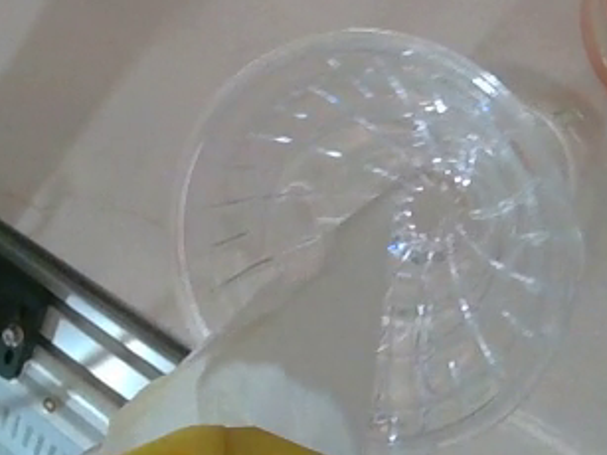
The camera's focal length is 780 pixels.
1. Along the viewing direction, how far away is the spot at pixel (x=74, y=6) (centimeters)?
44.6
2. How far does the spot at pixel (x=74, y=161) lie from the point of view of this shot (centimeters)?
46.0
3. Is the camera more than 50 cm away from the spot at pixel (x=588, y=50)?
No.
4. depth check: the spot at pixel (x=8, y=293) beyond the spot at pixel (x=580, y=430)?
Yes.
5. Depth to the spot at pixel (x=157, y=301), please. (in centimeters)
44.6
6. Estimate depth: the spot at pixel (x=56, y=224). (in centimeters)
47.1
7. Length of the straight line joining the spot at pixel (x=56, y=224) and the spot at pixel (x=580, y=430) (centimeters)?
30.9
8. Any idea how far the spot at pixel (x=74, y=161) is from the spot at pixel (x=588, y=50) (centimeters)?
28.8
